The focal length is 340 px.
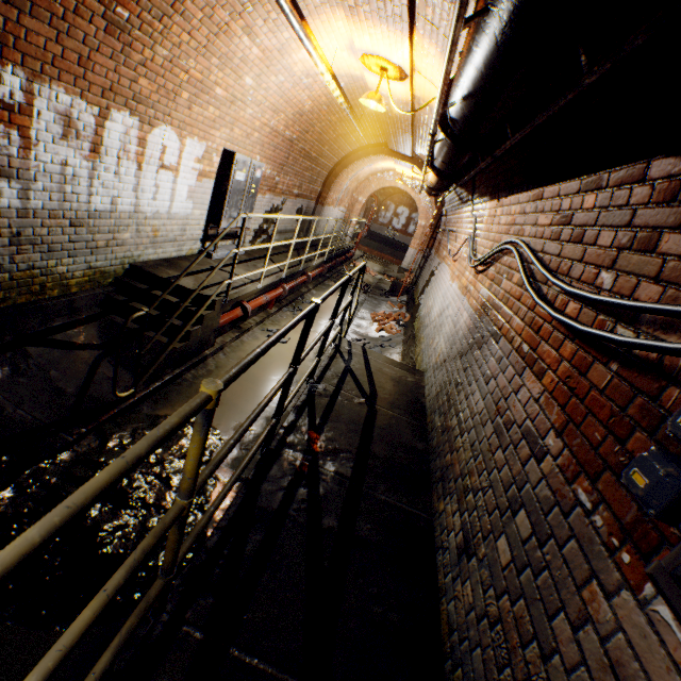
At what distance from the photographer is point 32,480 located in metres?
2.75

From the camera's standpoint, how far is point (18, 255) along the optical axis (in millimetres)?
3471

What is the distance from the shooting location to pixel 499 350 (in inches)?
103

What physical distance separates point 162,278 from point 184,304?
3.98 feet

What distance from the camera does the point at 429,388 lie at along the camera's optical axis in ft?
14.4

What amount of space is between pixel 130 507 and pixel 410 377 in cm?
349

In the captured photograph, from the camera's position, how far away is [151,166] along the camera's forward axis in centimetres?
460

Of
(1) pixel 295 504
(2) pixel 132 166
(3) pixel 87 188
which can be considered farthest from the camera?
(2) pixel 132 166

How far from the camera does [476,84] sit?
65.4 inches

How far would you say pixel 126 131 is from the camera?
4.01m

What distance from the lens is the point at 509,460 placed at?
6.23 feet

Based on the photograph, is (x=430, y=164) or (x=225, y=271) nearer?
(x=430, y=164)

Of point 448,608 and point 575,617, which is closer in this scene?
point 575,617

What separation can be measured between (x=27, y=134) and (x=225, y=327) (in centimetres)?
333

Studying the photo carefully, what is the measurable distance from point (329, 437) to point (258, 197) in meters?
6.69

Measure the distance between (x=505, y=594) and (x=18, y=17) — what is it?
4994 millimetres

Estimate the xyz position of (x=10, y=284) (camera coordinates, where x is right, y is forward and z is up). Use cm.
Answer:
(-340, 351, 58)

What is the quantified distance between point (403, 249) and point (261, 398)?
29.6 metres

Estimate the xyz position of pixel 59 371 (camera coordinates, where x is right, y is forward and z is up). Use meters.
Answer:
(-3.03, 3.66, -0.34)

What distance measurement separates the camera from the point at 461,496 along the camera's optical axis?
230 cm

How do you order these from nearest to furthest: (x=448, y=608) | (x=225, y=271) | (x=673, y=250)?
(x=673, y=250) < (x=448, y=608) < (x=225, y=271)

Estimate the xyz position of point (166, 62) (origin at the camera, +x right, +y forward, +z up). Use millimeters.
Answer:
(-2010, 3934, 3214)
